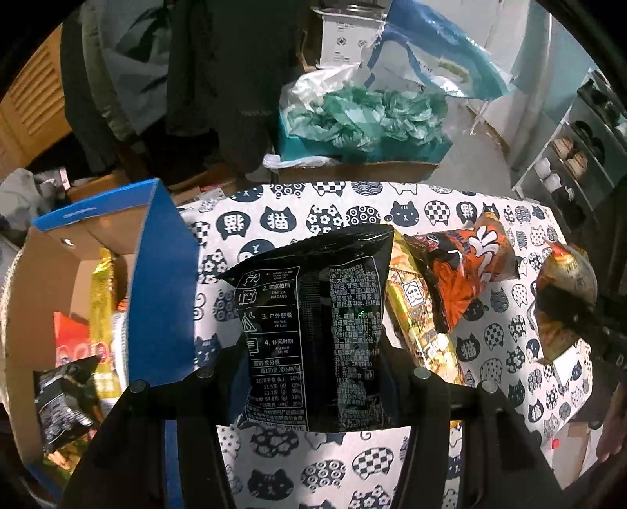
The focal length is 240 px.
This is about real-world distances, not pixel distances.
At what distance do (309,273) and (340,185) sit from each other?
0.676ft

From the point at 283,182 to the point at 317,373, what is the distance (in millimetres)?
392

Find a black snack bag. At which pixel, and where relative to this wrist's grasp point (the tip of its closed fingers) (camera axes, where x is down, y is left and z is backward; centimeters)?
(318, 298), offset (-2.1, -0.3, 3.5)

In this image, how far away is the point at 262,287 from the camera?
98 millimetres

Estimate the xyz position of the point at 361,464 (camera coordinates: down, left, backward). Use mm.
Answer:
(188, -47, -164)

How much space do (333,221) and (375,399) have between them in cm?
21.0

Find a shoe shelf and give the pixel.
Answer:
(580, 149)

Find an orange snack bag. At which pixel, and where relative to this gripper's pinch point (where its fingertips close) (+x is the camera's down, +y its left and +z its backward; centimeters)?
(466, 274), offset (-2.5, -14.5, -6.1)

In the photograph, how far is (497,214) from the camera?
0.28 metres

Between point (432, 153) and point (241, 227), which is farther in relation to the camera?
point (432, 153)

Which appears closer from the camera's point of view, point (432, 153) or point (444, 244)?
point (444, 244)

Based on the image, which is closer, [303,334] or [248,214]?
[303,334]

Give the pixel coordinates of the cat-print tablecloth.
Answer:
(282, 221)

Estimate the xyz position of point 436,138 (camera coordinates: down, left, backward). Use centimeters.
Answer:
(-23.5, -23.1, -35.9)

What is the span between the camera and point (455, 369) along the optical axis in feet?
0.61

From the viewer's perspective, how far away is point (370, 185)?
11.00 inches

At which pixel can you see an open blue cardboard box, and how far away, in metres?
(157, 282), 0.147 metres

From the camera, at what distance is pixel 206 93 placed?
359 mm

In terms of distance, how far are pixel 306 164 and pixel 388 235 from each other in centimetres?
31.3

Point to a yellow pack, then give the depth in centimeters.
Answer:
(423, 329), 20.1 centimeters

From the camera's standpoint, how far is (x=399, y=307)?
212mm

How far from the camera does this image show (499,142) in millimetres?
1099

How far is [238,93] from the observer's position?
0.866 ft
